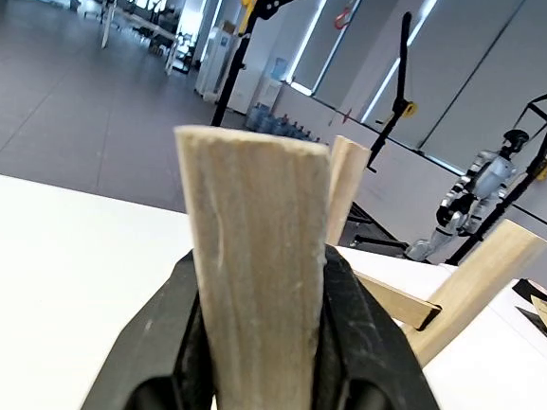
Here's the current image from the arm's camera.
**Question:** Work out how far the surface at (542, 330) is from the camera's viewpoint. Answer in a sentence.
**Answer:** Looking through the camera, the surface at (542, 330) is about 70.2 cm away.

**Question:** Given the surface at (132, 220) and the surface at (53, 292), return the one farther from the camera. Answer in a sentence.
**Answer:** Of the pair the surface at (132, 220) and the surface at (53, 292), the one farther out is the surface at (132, 220).

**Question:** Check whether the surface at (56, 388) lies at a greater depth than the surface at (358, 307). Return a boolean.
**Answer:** true

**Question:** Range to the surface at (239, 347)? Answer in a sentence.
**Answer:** The distance between the lens and the surface at (239, 347) is 6.1 cm.

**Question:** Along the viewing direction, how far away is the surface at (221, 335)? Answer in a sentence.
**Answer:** Judging by eye, the surface at (221, 335) is 6.0 cm from the camera.

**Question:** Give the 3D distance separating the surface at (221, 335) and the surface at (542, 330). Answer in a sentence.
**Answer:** As the crow flies, the surface at (221, 335) to the surface at (542, 330) is 98.0 cm.

